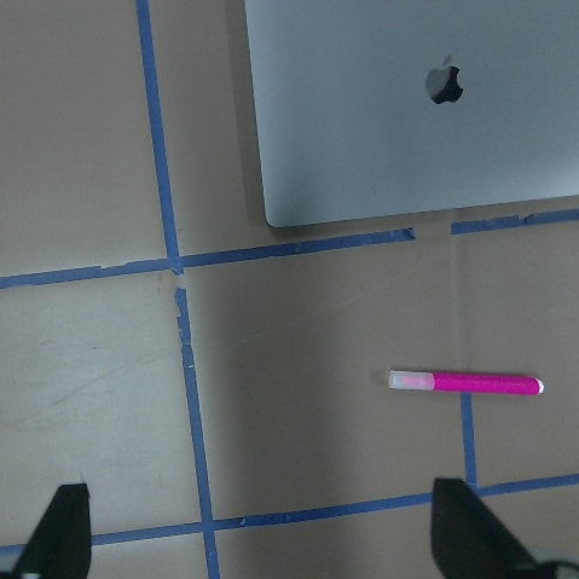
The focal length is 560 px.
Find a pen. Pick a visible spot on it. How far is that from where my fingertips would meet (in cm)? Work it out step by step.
Where the fingertips would meet: at (257, 493), depth ≈ 16.0 cm
Pen: at (463, 384), depth ≈ 48.2 cm
Ahead = object depth - fingertip depth = 48.2 - 16.0 = 32.2 cm
Right of the fingertips ≈ 20.3 cm
Down from the fingertips ≈ 2.2 cm
Distance = sqrt(ahead^2 + right^2 + down^2) = sqrt(32.2^2 + 20.3^2 + 2.2^2) = 38.1 cm
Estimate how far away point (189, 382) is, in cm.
48.8
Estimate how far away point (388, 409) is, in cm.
49.5
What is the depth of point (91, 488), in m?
0.497
